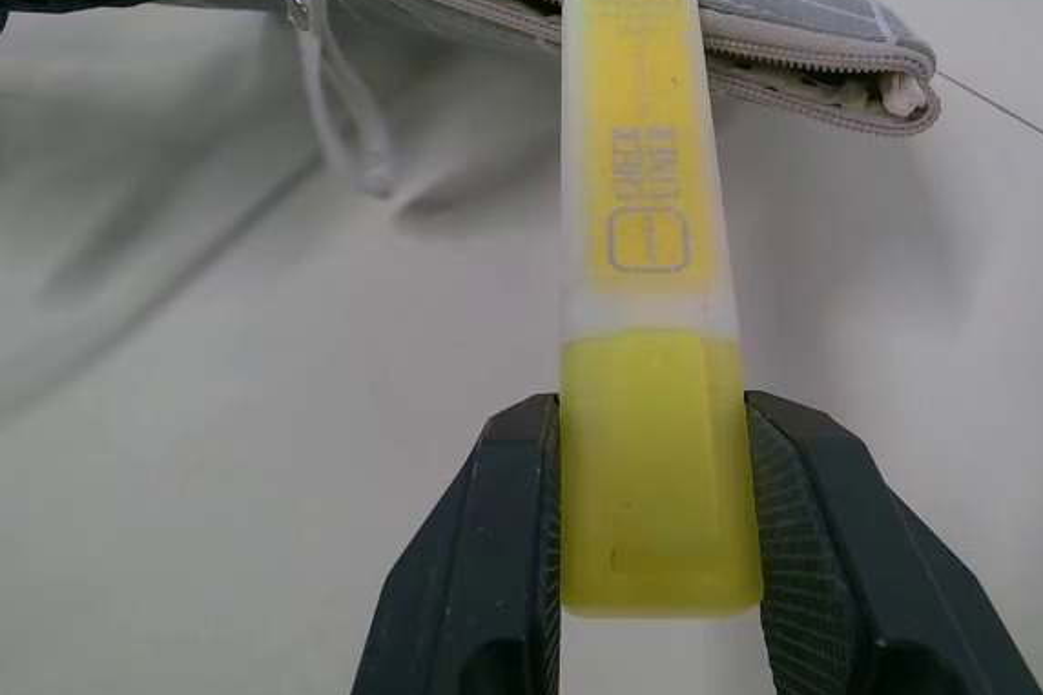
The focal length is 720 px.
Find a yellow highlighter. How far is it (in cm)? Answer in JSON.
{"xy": [653, 453], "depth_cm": 9.0}
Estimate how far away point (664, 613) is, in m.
0.083
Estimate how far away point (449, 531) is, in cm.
6.8
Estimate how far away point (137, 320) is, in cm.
20.2
